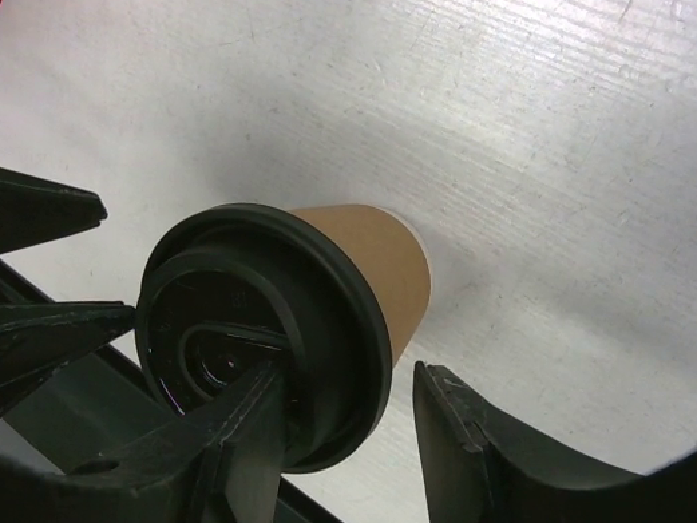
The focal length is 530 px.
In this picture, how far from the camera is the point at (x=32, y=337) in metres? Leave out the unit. 0.146
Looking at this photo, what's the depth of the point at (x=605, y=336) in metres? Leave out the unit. 0.202
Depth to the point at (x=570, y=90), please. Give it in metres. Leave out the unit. 0.188
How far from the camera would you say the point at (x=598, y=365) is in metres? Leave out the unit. 0.206
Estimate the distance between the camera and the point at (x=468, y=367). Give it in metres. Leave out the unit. 0.232
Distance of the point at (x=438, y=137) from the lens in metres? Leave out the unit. 0.213
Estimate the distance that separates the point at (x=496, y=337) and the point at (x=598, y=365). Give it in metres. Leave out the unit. 0.041
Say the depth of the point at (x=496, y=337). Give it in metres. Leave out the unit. 0.223
